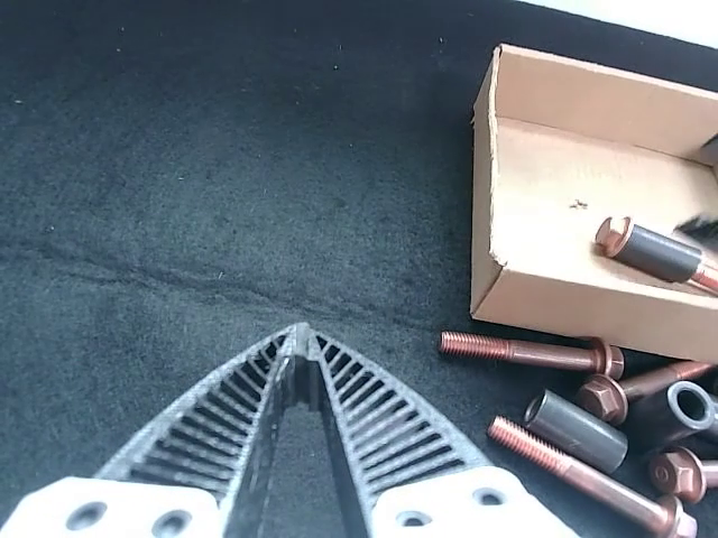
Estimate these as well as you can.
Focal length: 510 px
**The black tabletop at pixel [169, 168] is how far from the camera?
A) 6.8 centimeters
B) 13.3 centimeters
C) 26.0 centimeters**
C)

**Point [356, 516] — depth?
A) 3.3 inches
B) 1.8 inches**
A)

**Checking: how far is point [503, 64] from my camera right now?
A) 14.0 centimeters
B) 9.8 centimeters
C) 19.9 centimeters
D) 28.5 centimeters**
D)

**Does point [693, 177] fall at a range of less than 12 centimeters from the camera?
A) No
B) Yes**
A)

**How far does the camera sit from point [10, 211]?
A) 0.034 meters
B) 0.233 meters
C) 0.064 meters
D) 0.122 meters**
B)

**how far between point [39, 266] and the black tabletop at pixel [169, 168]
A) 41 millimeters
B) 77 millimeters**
B)

